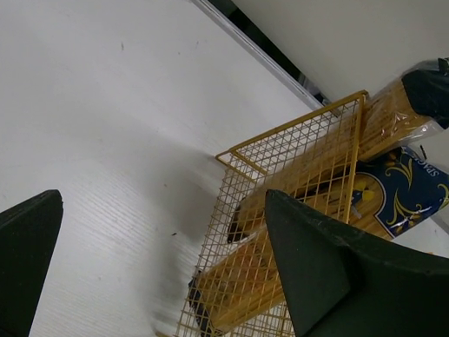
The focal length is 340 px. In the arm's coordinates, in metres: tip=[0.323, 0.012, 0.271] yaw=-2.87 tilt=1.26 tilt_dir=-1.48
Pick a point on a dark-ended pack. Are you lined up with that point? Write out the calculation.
Dark-ended pack: pixel (415, 98)
Where the gripper would land, going straight down: (51, 240)
Offset right in the picture: about 0.204 m
Offset up in the picture: about 0.091 m
Picture right, in the arm's axes = (cos(yaw), sin(yaw)) = (cos(-2.87), sin(-2.87)) = (-0.963, -0.268)
Picture up, in the arm's axes = (-sin(yaw), cos(yaw)) = (0.268, -0.963)
Move = offset right * picture right + offset up * picture up = 0.204 * (-0.963, -0.268) + 0.091 * (0.268, -0.963) = (-0.172, -0.142) m
New position = tip + move = (0.323, 0.012) + (-0.172, -0.142) = (0.151, -0.130) m
Length of the move = sqrt((-0.172)^2 + (-0.142)^2) = 0.223 m
Lined up (within 0.02 m)? 0.223 >= 0.02, so no
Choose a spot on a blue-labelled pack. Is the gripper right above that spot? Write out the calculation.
Blue-labelled pack: pixel (393, 194)
Where the gripper would land, going straight down: (51, 240)
Offset right in the picture: about 0.228 m
Offset up in the picture: about 0.028 m
Picture right, in the arm's axes = (cos(yaw), sin(yaw)) = (cos(-2.87), sin(-2.87)) = (-0.963, -0.268)
Picture up, in the arm's axes = (-sin(yaw), cos(yaw)) = (0.268, -0.963)
Move = offset right * picture right + offset up * picture up = 0.228 * (-0.963, -0.268) + 0.028 * (0.268, -0.963) = (-0.212, -0.088) m
New position = tip + move = (0.323, 0.012) + (-0.212, -0.088) = (0.111, -0.076) m
Length of the move = sqrt((-0.212)^2 + (-0.088)^2) = 0.230 m
Lined up (within 0.02 m)? 0.230 >= 0.02, so no
